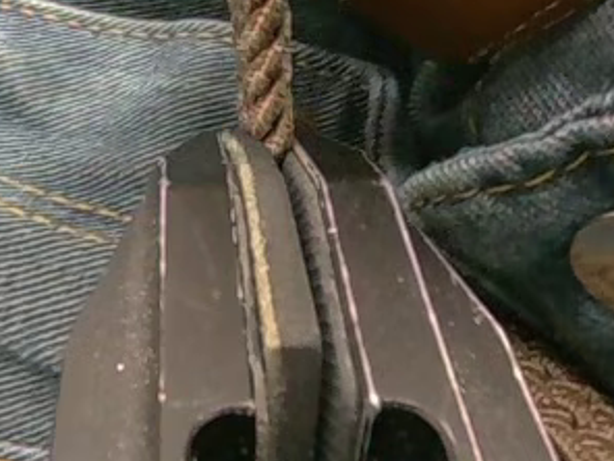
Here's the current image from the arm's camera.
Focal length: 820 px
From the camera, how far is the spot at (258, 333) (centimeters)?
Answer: 6.3 centimeters.
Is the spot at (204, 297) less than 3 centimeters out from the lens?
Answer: No.
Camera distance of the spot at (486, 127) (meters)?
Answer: 0.100 meters.
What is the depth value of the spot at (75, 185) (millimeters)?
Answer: 118 millimeters.
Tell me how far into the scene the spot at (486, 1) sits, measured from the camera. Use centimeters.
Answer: 9.1 centimeters.
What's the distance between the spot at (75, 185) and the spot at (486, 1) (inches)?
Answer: 2.5 inches.
